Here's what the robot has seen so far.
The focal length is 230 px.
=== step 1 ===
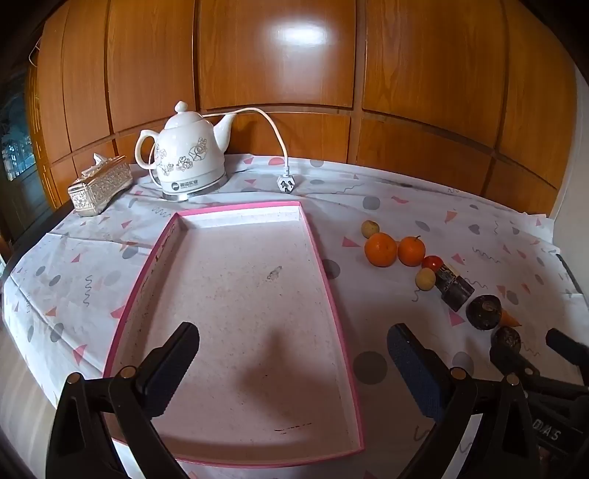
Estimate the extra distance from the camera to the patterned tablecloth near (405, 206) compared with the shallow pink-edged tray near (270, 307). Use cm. 14.5cm.
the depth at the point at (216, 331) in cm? 18.6cm.
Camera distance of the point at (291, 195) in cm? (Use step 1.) 35.6cm.
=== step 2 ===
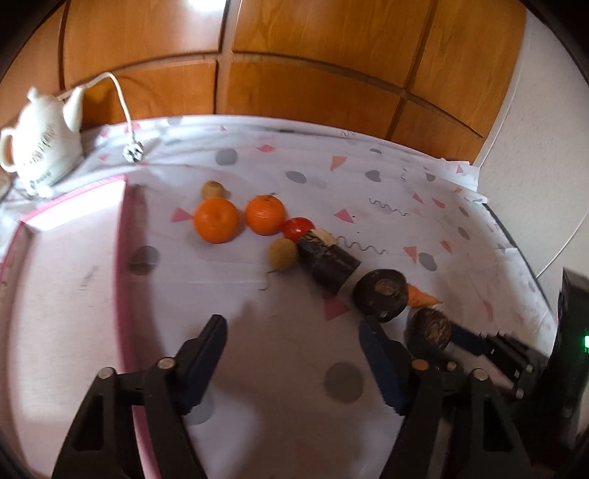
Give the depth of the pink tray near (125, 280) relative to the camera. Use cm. 14.8cm.
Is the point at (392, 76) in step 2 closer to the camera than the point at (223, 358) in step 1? Nope.
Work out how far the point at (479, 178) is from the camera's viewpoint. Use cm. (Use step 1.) 41.2cm.
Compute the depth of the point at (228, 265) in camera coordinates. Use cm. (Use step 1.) 25.3cm.
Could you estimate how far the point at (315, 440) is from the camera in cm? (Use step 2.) 10.7cm.
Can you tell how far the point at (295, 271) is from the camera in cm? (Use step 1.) 24.8cm.
